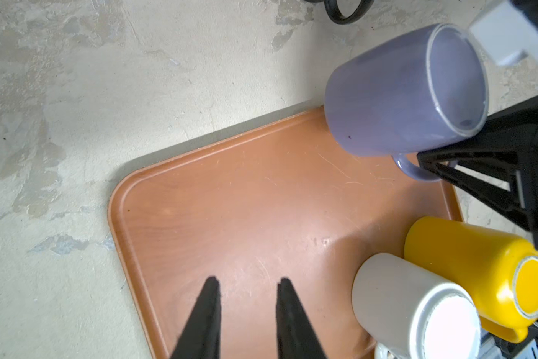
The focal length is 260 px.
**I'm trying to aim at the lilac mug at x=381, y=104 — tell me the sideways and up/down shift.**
9.5 centimetres right and 2.8 centimetres up

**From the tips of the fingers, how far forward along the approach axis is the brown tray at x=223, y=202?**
14.3 centimetres

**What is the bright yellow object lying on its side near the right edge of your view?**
It is a yellow mug.

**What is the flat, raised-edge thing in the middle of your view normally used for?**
It is normally used for carrying or holding items such as food and dishes.

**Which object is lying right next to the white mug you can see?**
The yellow mug.

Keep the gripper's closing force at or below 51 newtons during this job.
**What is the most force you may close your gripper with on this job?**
51 newtons.

